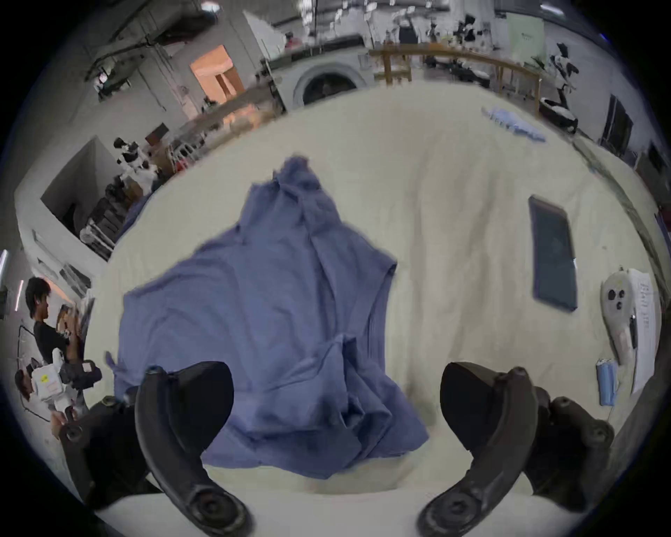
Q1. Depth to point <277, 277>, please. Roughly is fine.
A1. 0.25 m or so.

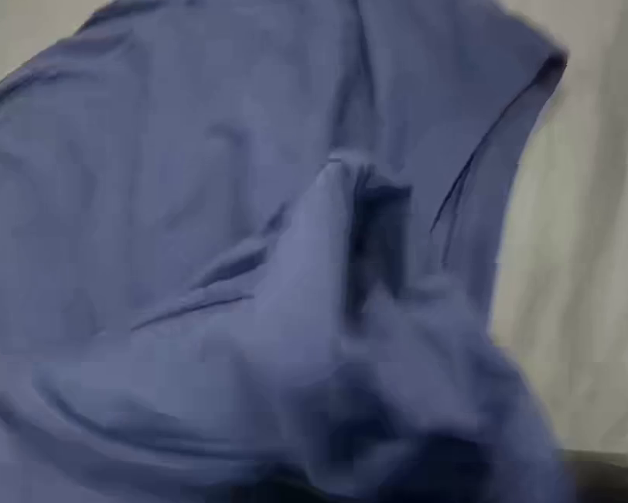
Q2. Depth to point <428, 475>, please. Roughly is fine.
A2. 0.14 m or so.

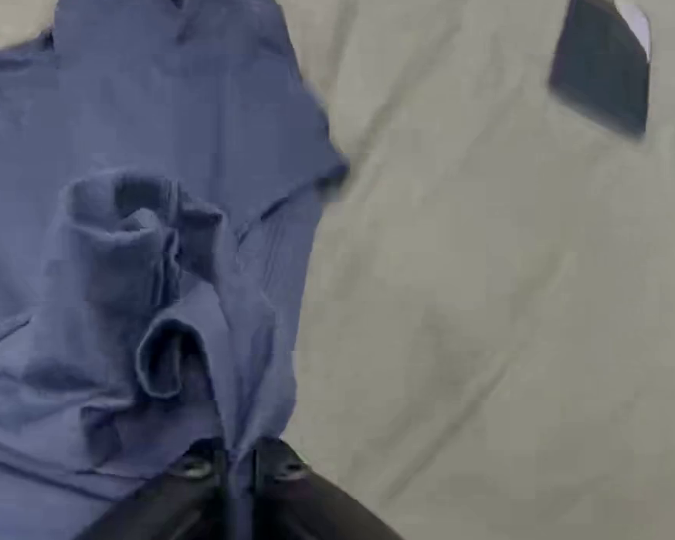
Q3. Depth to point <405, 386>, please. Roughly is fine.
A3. 0.19 m or so.

